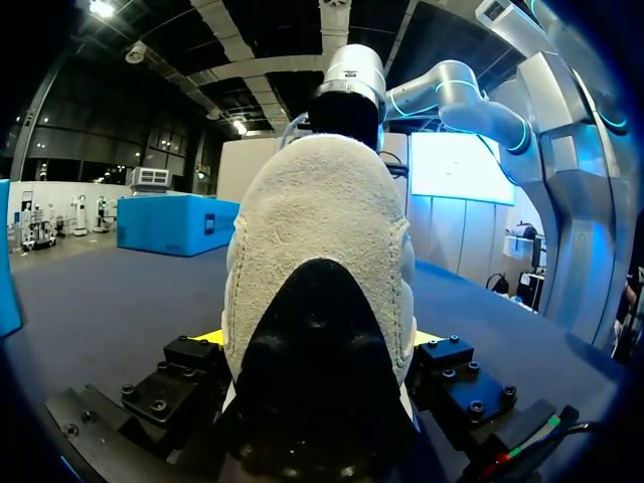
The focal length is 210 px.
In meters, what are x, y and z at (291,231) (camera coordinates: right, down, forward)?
(-0.008, -0.004, 0.062)

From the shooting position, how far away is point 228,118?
5333 millimetres

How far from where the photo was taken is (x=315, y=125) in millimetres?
188

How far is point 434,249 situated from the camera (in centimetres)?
213.6

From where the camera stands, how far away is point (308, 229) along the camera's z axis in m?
0.061

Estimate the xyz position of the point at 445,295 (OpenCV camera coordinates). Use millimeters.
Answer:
(207, 81, 303)

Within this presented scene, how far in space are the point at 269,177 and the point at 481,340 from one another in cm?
23.6

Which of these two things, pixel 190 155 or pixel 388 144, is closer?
pixel 388 144

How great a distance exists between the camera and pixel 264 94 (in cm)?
463.1

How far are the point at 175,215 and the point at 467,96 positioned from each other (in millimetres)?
724

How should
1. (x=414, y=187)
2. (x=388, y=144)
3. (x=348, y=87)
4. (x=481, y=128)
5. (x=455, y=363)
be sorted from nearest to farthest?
(x=455, y=363), (x=348, y=87), (x=481, y=128), (x=414, y=187), (x=388, y=144)

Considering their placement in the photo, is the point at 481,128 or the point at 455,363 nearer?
the point at 455,363

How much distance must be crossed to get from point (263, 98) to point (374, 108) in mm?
6386

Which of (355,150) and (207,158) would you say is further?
(207,158)

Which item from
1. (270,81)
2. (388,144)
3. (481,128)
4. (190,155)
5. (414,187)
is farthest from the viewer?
(190,155)

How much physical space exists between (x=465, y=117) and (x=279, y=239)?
0.528 m

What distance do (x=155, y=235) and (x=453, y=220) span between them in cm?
252.6

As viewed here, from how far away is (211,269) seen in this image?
1.171 feet

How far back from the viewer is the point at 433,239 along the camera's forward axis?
2124mm

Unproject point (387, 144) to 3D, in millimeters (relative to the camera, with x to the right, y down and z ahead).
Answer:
(724, -1092, 2014)

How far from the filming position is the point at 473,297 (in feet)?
0.938

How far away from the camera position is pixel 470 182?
1.501 meters

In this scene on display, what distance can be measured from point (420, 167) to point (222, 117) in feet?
20.259
